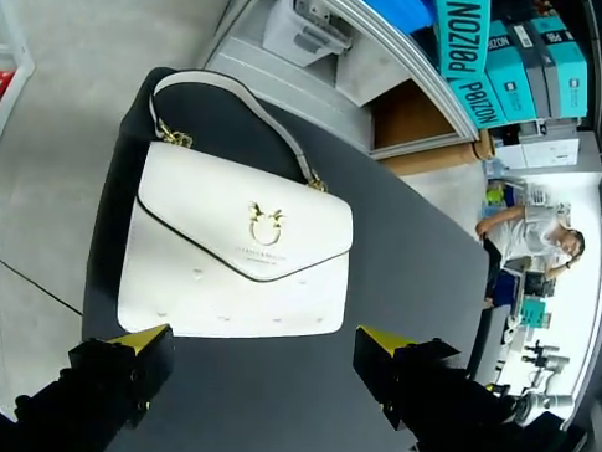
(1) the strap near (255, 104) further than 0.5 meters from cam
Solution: No.
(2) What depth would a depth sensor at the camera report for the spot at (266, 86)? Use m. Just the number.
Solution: 1.053
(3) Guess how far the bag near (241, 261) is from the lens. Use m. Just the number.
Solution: 0.185
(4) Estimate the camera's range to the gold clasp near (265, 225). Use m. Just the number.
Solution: 0.198
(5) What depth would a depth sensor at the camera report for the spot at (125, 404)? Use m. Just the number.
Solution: 0.052
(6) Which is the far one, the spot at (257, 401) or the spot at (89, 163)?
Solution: spot at (89, 163)
